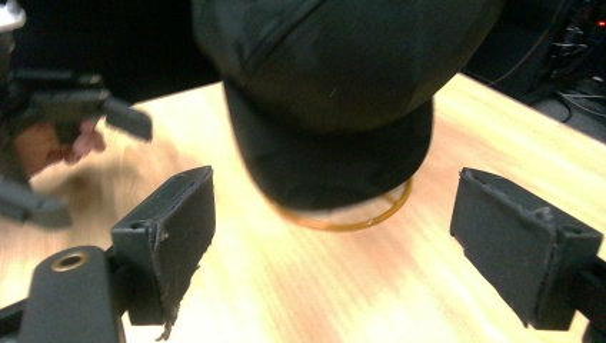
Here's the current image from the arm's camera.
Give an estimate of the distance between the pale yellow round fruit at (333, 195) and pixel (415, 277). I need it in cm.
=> No pale yellow round fruit in this image
